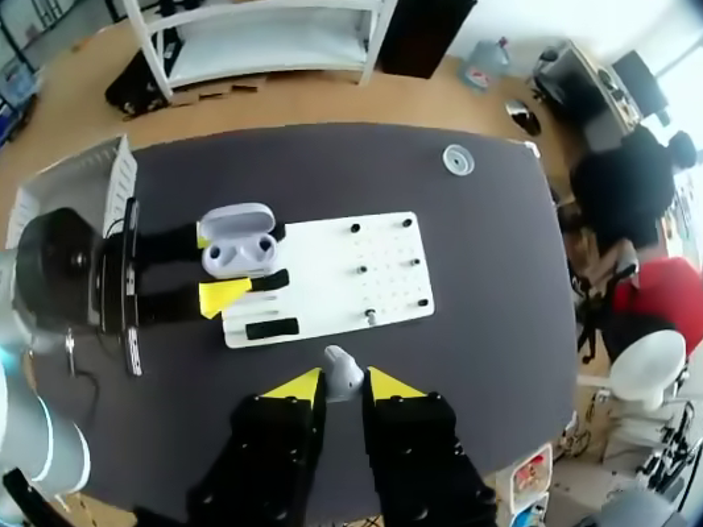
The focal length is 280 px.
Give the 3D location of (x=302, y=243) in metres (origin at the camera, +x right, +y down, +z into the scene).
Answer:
(-0.067, -0.028, 0.378)

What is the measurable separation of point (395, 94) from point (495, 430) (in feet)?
5.383

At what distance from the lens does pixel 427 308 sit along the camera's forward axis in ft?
1.287

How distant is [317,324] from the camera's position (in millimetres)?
361

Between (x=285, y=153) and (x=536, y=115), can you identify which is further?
(x=536, y=115)

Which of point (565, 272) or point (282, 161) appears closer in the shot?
point (282, 161)

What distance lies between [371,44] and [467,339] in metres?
1.418

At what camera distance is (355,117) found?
1318 mm

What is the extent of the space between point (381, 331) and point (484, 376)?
19.9cm

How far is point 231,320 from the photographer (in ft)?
1.116

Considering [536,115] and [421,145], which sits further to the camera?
[536,115]

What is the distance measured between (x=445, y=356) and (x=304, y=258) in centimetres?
25.2

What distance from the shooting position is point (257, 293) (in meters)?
0.353

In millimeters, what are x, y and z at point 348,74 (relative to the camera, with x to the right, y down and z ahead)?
(-17, -1122, 1377)

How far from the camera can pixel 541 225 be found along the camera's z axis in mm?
481

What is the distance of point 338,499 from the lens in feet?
1.029

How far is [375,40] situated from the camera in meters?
1.061

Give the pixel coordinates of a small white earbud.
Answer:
[339,364]
